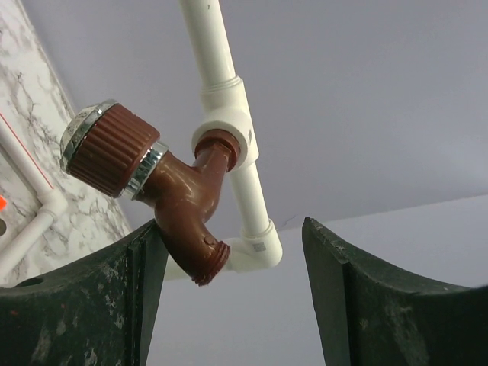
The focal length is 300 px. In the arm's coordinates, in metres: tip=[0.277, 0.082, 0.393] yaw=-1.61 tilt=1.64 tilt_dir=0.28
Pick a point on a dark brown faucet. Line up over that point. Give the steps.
Dark brown faucet: pixel (181, 192)
Going straight down, the gripper lands: left of the image
Offset right in the image ≈ -0.030 m, ignoring height (the point only appears right of the landing spot because of the viewpoint)
Offset up in the image ≈ -0.010 m
Image right, in the arm's axes = (cos(yaw), sin(yaw)) = (cos(-1.61), sin(-1.61)) = (-0.039, -0.999)
Image up, in the arm's axes = (-sin(yaw), cos(yaw)) = (0.999, -0.039)
Move = offset right * image right + offset up * image up = -0.030 * (-0.039, -0.999) + (-0.010) * (0.999, -0.039) = (-0.009, 0.030) m
Target = tip + move = (0.277, 0.082) + (-0.009, 0.030) = (0.268, 0.112) m
Length of the move = sqrt((-0.009)^2 + 0.030^2) = 0.031 m
Lined up to begin with (within 0.02 m)? 0.031 >= 0.02, so no
